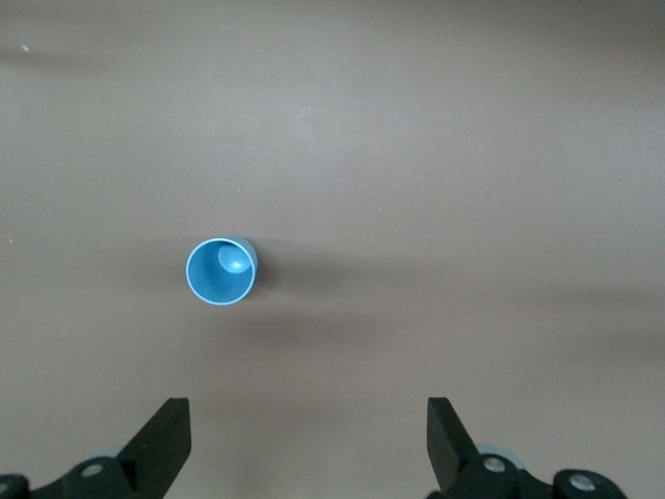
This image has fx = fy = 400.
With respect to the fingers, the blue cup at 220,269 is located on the left.
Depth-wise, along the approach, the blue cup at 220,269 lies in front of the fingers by 383 mm.
